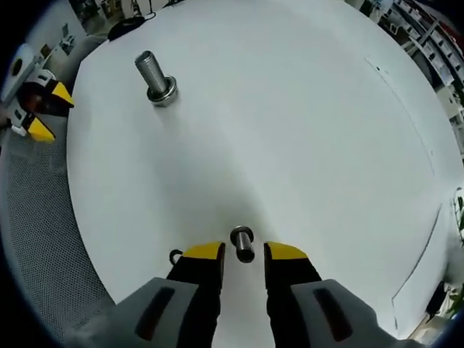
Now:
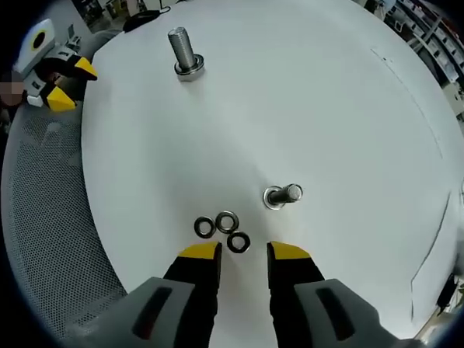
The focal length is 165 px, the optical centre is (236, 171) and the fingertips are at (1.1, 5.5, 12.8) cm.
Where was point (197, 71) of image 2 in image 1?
[169, 96]
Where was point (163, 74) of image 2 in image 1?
[139, 96]
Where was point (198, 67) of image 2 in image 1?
[170, 91]
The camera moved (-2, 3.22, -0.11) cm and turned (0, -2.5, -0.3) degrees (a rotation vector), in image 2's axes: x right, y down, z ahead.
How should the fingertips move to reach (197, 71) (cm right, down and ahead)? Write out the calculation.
In image 1: (169, 96)
Lens distortion: too large to triangulate
Depth ≈ 15.8 cm
Right of the camera ≈ -4.5 cm
Down from the camera ≈ -11.4 cm
From the fingertips = (right, down, depth) - fingertips = (-4.5, -11.4, 15.8) - (1.1, 5.5, 12.8) = (-5.6, -16.9, 3.0) cm
Between the fingers? no
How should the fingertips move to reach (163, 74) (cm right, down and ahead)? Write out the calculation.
In image 1: (139, 96)
Lens distortion: too large to triangulate
Depth ≈ 17.7 cm
Right of the camera ≈ -9.9 cm
Down from the camera ≈ -13.2 cm
From the fingertips = (right, down, depth) - fingertips = (-9.9, -13.2, 17.7) - (1.1, 5.5, 12.8) = (-11.0, -18.7, 4.9) cm
Between the fingers? no
